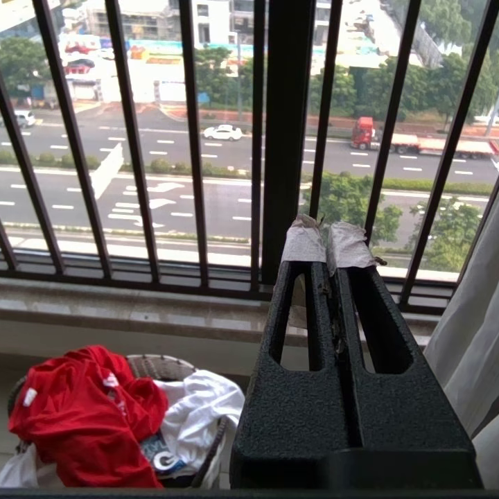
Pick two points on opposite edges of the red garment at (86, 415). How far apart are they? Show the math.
True size ≈ 26.9 cm
Edges: (11, 414), (163, 417)
Size in pixels = √((163 - 11)² + (417 - 414)²) = 152 px
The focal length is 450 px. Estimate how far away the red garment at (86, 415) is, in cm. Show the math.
Distance from the camera = focal length × true size / size in pixels = 450 × 26.9 / 152 = 79.6 cm
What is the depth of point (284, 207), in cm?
103.3
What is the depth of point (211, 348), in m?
1.188
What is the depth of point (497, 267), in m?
0.557
